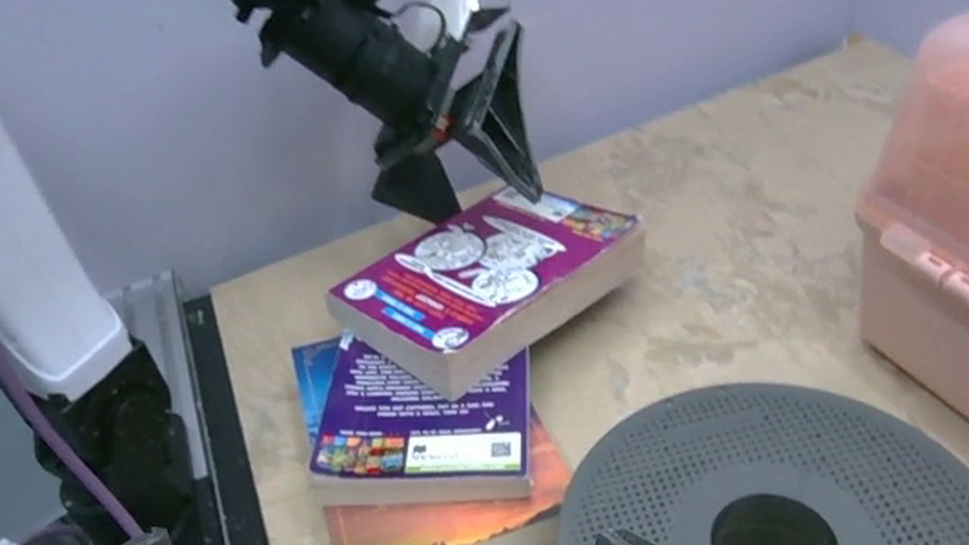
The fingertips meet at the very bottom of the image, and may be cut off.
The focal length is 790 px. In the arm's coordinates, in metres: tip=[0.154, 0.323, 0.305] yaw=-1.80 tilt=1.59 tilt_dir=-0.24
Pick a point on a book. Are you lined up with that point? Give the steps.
Book: at (454, 301)
Spot straight below the gripper: below the image
Offset right in the image ≈ 0.002 m
Offset up in the image ≈ 0.332 m
Image right, in the arm's axes = (cos(yaw), sin(yaw)) = (cos(-1.80), sin(-1.80)) = (-0.227, -0.974)
Image up, in the arm's axes = (-sin(yaw), cos(yaw)) = (0.974, -0.227)
Move = offset right × image right + offset up × image up = 0.002 × (-0.227, -0.974) + 0.332 × (0.974, -0.227) = (0.323, -0.077) m
Target = tip + move = (0.154, 0.323) + (0.323, -0.077) = (0.477, 0.246) m
Distance to move = √(0.323² + (-0.077)²) = 0.332 m
Lined up (within 0.02 m)? 0.332 ≥ 0.02, so no
